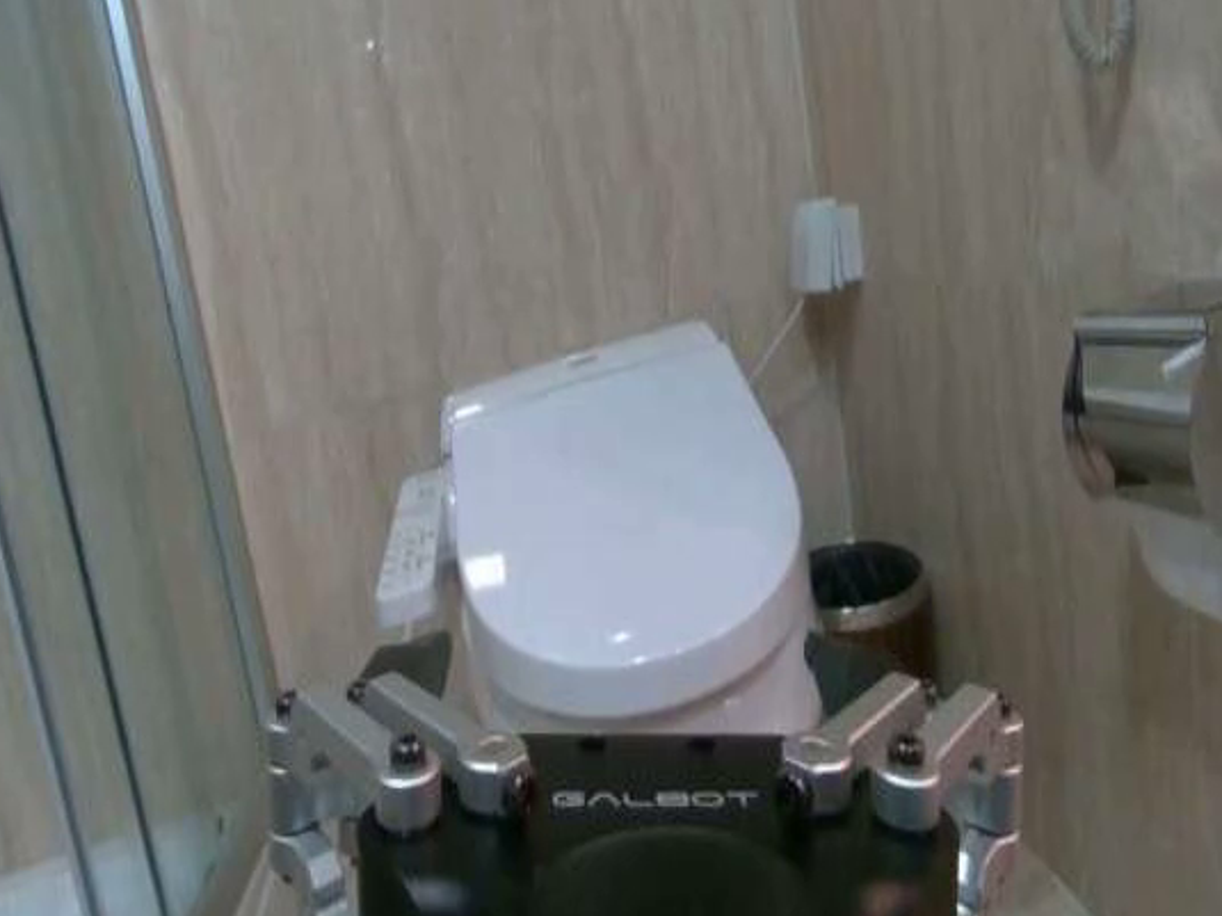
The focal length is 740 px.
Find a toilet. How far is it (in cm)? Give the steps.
Pixel: (622, 492)
Edge pixels: (458, 561), (801, 520)
Size in the image = √((801 − 458)² + (561 − 520)²) = 345 px
True size ≈ 34.2 cm
Depth = focal length × true size / size in the image = 740 × 34.2 / 345 = 73.4 cm
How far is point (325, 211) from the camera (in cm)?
118.8
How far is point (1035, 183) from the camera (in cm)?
77.6
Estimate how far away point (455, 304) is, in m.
1.226
